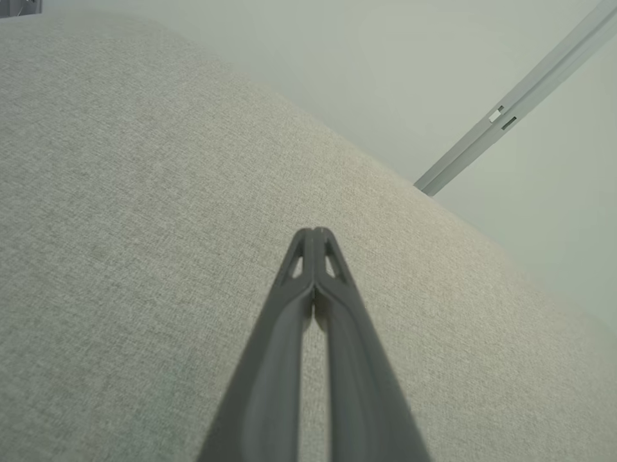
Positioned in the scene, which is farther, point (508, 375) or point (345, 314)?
point (508, 375)

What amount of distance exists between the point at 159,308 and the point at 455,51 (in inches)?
26.59

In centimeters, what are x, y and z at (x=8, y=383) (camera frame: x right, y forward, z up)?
(-11.4, 11.3, -5.8)

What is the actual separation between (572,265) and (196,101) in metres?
1.070

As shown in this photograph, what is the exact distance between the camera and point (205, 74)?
0.323 metres

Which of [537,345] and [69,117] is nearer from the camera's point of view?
[69,117]

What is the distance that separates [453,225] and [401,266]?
18.9cm

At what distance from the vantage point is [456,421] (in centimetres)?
21.0

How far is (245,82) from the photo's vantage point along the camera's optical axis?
0.361 metres

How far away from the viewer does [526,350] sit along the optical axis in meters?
0.309

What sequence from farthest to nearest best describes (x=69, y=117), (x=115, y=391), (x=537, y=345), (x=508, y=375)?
1. (x=537, y=345)
2. (x=508, y=375)
3. (x=69, y=117)
4. (x=115, y=391)

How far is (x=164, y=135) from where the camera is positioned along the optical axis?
0.751 feet

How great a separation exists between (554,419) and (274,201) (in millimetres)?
305

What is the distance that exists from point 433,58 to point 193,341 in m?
0.665

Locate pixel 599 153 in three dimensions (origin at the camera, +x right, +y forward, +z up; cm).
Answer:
(64.0, 66.3, 17.0)

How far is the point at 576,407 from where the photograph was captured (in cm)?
29.6

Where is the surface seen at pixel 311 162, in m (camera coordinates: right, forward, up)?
(0.004, 0.316, 0.071)

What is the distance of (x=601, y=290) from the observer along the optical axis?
0.936m

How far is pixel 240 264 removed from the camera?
7.64 inches

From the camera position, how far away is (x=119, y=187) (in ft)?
0.603

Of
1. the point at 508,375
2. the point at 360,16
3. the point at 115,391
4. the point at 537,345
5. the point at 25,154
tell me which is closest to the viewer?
the point at 115,391

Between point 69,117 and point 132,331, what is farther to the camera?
point 69,117

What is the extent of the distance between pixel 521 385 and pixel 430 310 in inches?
4.19
